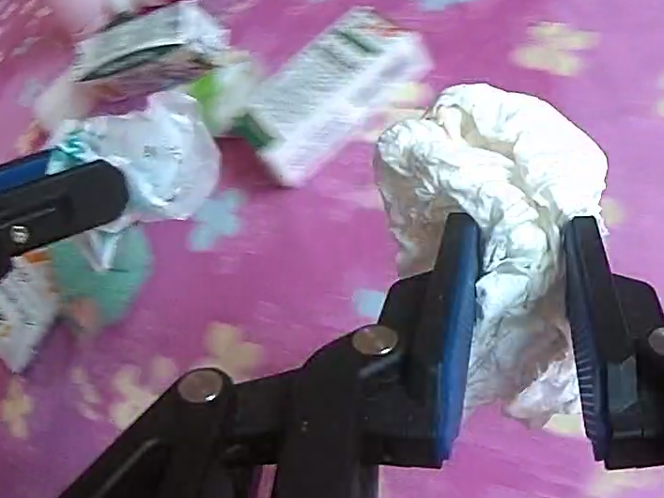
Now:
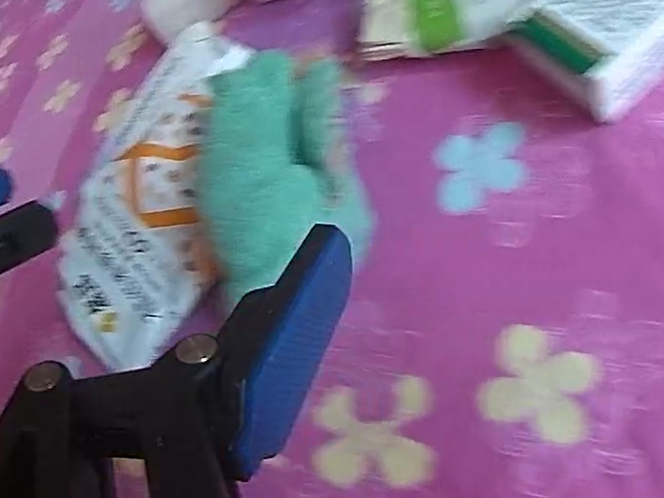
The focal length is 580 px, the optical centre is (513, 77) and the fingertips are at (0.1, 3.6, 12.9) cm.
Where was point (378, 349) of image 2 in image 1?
[146, 339]
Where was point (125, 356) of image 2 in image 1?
[14, 353]
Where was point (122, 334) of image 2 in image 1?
[13, 338]
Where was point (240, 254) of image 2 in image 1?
[80, 283]
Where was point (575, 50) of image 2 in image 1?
[260, 138]
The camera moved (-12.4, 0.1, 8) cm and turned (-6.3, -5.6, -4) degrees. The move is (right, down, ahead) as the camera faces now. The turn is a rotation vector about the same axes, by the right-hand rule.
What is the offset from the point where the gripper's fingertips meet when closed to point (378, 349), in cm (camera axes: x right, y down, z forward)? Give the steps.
Same point in image 1: (146, 339)
Lens distortion: too large to triangulate
Depth ≈ 18.1 cm
Right of the camera ≈ -4.7 cm
Down from the camera ≈ 9.4 cm
From the fingertips = (right, down, depth) − fingertips = (-4.7, 9.4, 18.1) − (0.1, 3.6, 12.9) = (-4.8, 5.8, 5.2) cm
If I closed now, would that point be between the fingertips? no
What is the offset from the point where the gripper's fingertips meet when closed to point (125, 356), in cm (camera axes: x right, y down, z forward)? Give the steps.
Same point in image 1: (14, 353)
Lens distortion: too large to triangulate
Depth ≈ 18.1 cm
Right of the camera ≈ -16.3 cm
Down from the camera ≈ 11.7 cm
From the fingertips = (right, down, depth) − fingertips = (-16.3, 11.7, 18.1) − (0.1, 3.6, 12.9) = (-16.4, 8.1, 5.2) cm
If I closed now, would that point be between the fingertips? no
